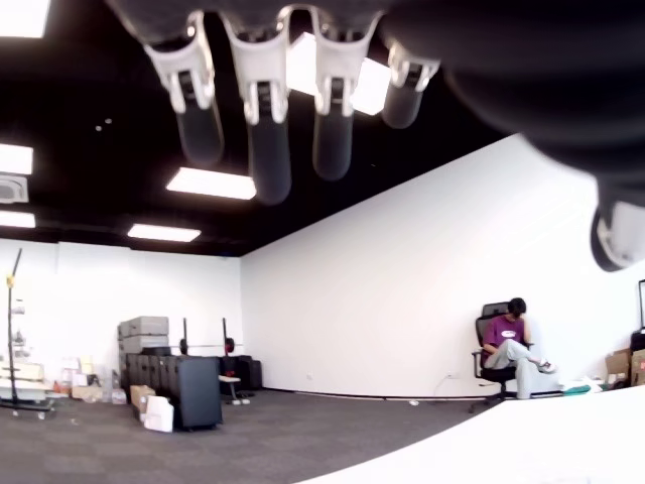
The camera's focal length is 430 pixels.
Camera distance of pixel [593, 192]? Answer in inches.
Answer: That's 125.6 inches.
